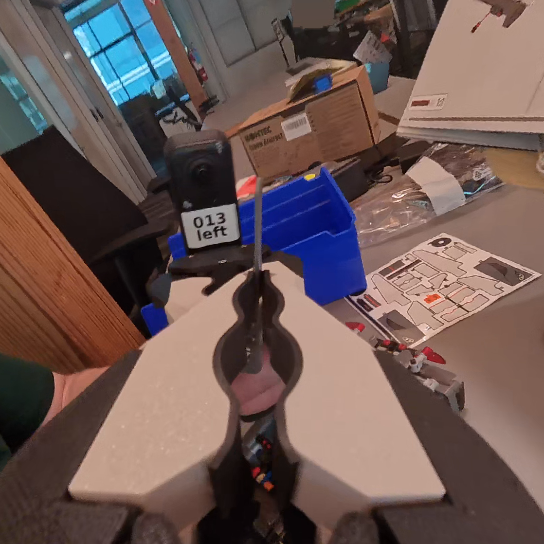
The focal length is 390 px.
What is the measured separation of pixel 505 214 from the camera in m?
0.51

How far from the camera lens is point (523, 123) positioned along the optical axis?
0.24 meters

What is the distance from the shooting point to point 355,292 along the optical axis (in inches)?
19.83

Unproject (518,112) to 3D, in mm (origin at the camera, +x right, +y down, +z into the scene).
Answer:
(144, -91, 247)

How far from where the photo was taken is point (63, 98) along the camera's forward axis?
14.742 feet

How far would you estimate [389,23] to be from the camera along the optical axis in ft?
16.29

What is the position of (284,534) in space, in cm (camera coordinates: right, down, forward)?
(0.8, 17.6, 24.4)

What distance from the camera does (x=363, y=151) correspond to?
891mm

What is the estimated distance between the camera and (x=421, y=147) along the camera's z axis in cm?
71.3

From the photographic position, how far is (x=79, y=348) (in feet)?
2.18

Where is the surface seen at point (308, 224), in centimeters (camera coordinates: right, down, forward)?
(5.8, -7.3, 65.6)

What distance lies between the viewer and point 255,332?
0.450 ft
